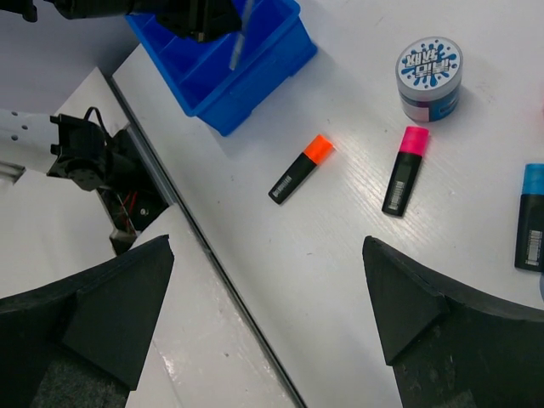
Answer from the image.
Query: Tell me the sideways offset of the pink highlighter at (412, 149) relative to the end effector. [centimetres] Use signs: + is right.
Result: 15.6
Query: Tell me the sideways offset of the blue-capped highlighter at (529, 251) relative to the end effector. [centimetres] Use signs: + is right.
Result: 24.4
Query: Tell me the sideways offset of the blue tray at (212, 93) relative to the end effector. [centimetres] Use signs: + is right.
Result: -8.3
Query: how far ahead of the gripper tips is the blue-capped highlighter at (529, 251) along its axis
[centimetres]
Result: 8.6
Query: Given the gripper's current pointing direction, how far ahead of the fingertips is the pink highlighter at (412, 149), in centimetres?
Result: 20.9
